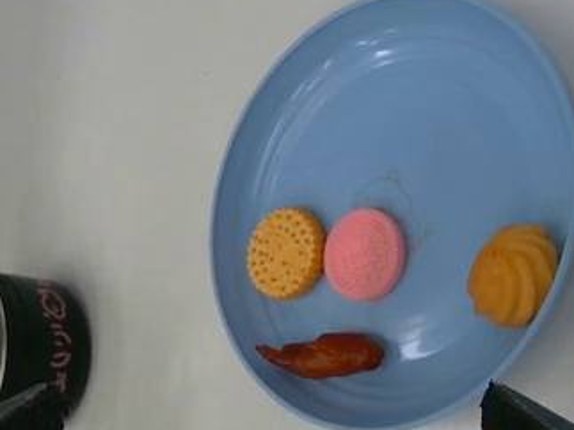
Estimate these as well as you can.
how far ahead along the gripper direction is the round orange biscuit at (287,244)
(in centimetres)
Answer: 17.0 cm ahead.
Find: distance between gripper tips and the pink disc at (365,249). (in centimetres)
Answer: 18.8 cm.
